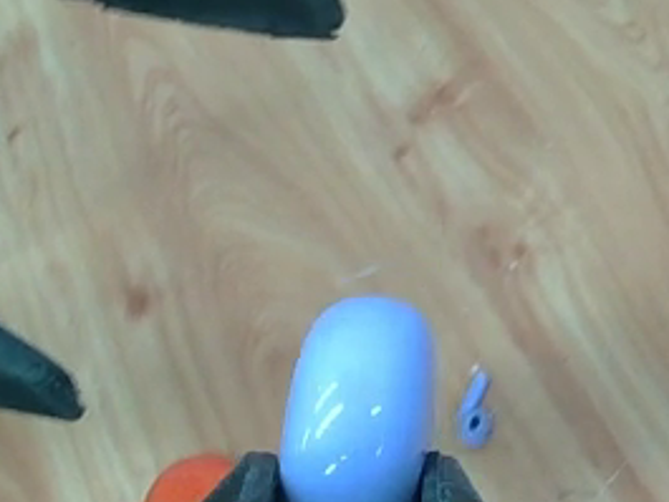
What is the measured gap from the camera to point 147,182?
498mm

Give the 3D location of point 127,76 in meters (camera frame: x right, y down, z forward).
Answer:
(-0.108, -0.090, 0.534)

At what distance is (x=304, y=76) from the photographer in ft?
1.664

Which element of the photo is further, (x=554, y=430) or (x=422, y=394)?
(x=554, y=430)

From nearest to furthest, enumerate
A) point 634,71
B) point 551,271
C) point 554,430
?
point 554,430 → point 551,271 → point 634,71

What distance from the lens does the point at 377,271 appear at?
1.459 feet

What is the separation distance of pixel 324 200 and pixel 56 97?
168 millimetres

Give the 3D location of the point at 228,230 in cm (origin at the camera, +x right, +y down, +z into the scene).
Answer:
(-5.0, -0.9, 47.4)

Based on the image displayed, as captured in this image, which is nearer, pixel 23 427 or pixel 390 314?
pixel 390 314

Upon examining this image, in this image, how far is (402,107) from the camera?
485mm

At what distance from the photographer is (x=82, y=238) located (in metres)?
0.491

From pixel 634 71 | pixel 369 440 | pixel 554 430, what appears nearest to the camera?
pixel 369 440

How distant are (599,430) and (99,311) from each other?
23.6 cm

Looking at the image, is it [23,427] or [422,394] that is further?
[23,427]

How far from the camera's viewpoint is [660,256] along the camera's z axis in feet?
1.366

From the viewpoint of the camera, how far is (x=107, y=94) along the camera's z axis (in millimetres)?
531

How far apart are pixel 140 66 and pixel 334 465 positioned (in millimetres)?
436

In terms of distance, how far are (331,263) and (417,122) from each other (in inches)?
3.28

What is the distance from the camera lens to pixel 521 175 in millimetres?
451

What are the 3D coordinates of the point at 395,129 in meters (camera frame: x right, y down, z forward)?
(0.030, -0.057, 0.479)

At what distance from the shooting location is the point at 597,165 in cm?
44.5

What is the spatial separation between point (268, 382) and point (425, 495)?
0.308m

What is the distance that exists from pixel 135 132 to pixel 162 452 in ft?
0.571
